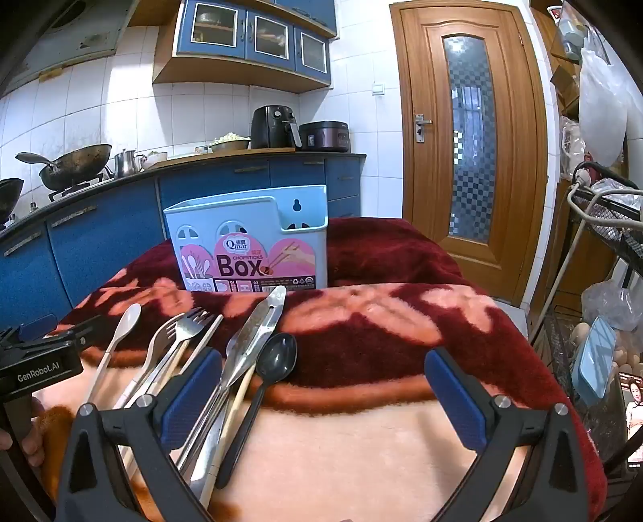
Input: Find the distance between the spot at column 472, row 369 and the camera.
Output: 15 centimetres.
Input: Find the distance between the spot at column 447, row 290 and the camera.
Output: 24 centimetres.
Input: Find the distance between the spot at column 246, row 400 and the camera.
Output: 14 centimetres.
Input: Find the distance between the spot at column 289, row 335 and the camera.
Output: 18 centimetres.
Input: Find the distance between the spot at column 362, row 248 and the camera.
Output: 37 centimetres.
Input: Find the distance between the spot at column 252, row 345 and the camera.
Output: 18 centimetres.
